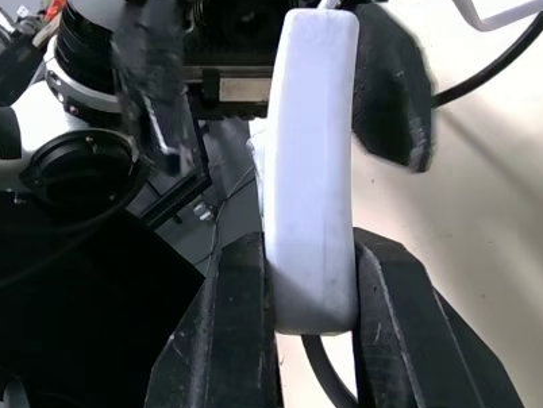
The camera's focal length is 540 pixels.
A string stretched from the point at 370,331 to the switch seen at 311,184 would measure 2.5cm.
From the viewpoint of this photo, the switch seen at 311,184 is 8.6cm away.
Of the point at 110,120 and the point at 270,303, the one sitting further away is the point at 110,120.
